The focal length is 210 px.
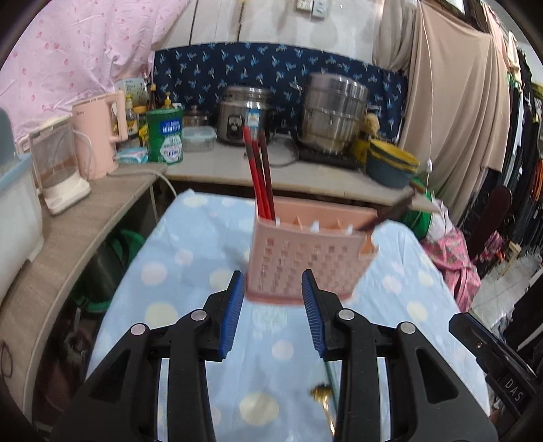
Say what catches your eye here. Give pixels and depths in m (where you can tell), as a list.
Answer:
- pink kettle (98, 136)
- counter (231, 167): 0.659 m
- green tin (166, 136): 0.554 m
- rice cooker (244, 116): 0.751 m
- pink perforated utensil caddy (305, 258): 0.251 m
- gold flower-ended utensil (324, 398)

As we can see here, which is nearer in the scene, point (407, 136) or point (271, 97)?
point (271, 97)

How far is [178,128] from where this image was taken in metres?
0.57

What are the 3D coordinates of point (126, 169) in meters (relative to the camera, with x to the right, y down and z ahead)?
(-0.444, -0.157, 0.509)

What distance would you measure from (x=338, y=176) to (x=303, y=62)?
0.66 m

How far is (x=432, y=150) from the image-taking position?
92.8 cm

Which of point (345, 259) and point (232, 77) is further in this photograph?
point (232, 77)

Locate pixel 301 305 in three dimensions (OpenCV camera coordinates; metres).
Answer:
(0.045, 0.131, 0.305)

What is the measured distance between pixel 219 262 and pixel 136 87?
1.04 m

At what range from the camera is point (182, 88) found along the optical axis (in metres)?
0.91

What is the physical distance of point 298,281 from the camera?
0.28m

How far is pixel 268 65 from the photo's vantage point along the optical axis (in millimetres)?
844

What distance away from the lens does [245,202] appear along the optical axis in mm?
521

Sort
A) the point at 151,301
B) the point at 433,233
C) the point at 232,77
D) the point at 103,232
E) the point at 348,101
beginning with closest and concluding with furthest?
the point at 151,301 < the point at 103,232 < the point at 348,101 < the point at 433,233 < the point at 232,77

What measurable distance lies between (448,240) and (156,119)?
129.4 centimetres

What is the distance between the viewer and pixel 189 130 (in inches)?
30.37

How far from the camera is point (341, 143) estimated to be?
75.6cm

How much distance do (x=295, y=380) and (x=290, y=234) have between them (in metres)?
0.19
